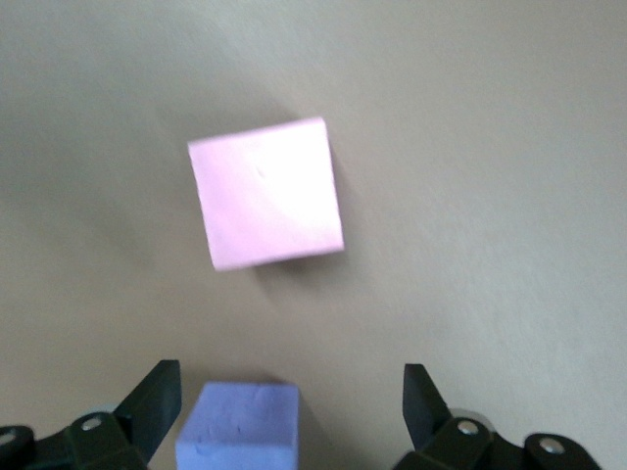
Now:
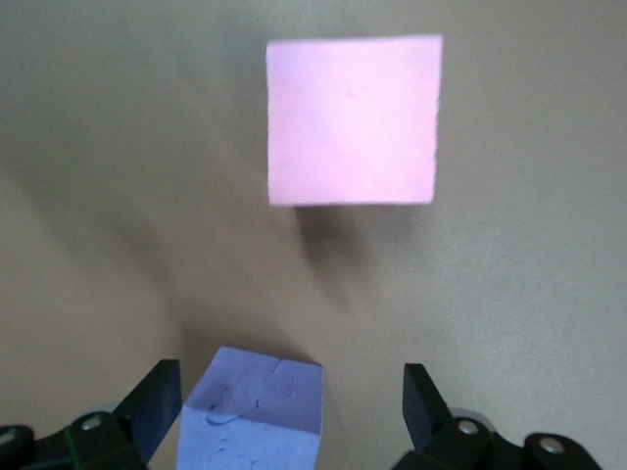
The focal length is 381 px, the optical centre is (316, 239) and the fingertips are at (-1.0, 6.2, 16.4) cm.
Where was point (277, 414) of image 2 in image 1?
[257, 436]
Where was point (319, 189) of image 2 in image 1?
[253, 252]
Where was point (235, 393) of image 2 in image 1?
[220, 423]
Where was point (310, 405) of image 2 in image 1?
[285, 424]
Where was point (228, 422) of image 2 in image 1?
[215, 450]
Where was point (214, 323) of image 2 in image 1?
[196, 363]
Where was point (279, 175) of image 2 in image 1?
[219, 246]
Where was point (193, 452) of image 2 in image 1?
out of view
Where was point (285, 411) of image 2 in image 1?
[264, 432]
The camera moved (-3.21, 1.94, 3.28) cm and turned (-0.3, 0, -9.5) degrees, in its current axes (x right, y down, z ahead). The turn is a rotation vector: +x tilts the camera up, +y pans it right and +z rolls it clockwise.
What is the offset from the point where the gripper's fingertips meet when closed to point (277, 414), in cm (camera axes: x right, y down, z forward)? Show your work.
Same point in image 1: (257, 436)
Lens distortion: small
Without the rotation = (257, 436) rotated by (0.3, 0, 9.5) degrees = (226, 421)
Parallax in x = 226 - 277 = -51 px
Pixels from centre = 226 - 316 = -90 px
Depth = (focal length × move right - pixels from centre × move ahead) / parallax = (381 × (-3.21) - (-90) × 3.28) / (-51) = (-1223.01 - (-295.2)) / (-51) = -927.81 / (-51) = 18.2 cm
Right of the camera = (x - centre x) × depth / focal length = (277 - 316) × 18.2 / 381 = -1.9 cm
Down from the camera = (y - centre y) × depth / focal length = (414 - 239) × 18.2 / 381 = 8.4 cm
From the fingertips = (right, down, depth) - fingertips = (-1.9, 8.4, 18.2) - (-1.0, 6.2, 16.4) = (-0.9, 2.2, 1.8) cm
Is that point where the fingertips would close? no
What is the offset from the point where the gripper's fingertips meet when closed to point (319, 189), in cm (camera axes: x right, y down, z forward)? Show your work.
Same point in image 1: (253, 252)
Lens distortion: small
Without the rotation = (253, 252) rotated by (0.3, 0, 9.5) degrees = (252, 239)
Parallax in x = 252 - 319 = -67 px
Pixels from centre = 252 - 316 = -64 px
Depth = (focal length × move right - pixels from centre × move ahead) / parallax = (381 × (-3.21) - (-64) × 3.28) / (-67) = (-1223.01 - (-209.92)) / (-67) = -1013.09 / (-67) = 15.1 cm
Right of the camera = (x - centre x) × depth / focal length = (319 - 316) × 15.1 / 381 = 0.1 cm
Down from the camera = (y - centre y) × depth / focal length = (189 - 239) × 15.1 / 381 = -2.0 cm
From the fingertips = (right, down, depth) - fingertips = (0.1, -2.0, 15.1) - (-1.0, 6.2, 16.4) = (1.1, -8.2, -1.3) cm
Is that point where the fingertips would close? no
